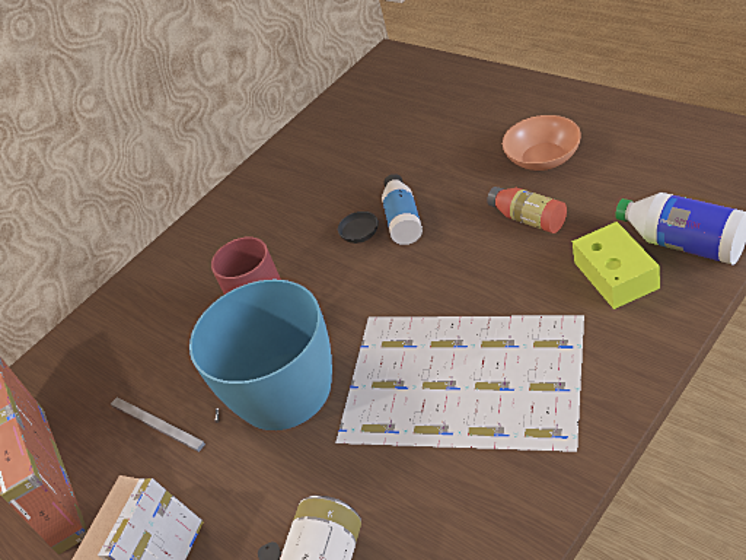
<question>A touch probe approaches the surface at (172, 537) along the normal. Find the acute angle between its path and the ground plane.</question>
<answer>20°.</answer>
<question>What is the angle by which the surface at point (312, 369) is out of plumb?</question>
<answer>5°.</answer>
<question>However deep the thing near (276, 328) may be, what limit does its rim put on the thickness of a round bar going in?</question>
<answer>165 mm.</answer>
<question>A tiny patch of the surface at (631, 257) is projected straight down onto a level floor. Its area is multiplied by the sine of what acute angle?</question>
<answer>90°.</answer>
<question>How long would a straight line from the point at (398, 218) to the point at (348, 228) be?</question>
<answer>109 mm.</answer>
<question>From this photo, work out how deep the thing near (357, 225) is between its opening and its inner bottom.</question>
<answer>10 mm.</answer>
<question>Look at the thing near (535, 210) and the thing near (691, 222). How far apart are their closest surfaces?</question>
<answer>77 mm.</answer>
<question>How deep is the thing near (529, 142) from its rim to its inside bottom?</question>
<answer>35 mm.</answer>
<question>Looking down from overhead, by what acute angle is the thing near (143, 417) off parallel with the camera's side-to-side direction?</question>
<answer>35°.</answer>
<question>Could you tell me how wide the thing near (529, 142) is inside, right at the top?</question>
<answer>117 mm.</answer>
